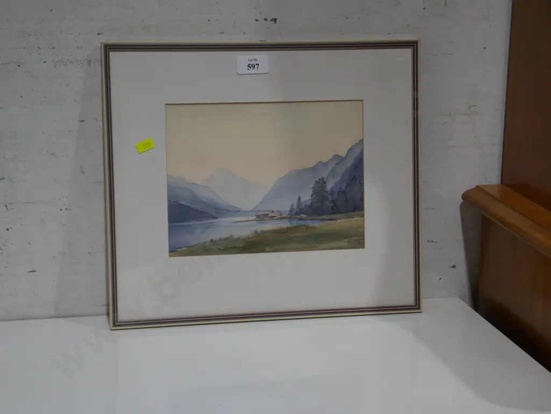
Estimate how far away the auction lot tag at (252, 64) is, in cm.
162.0
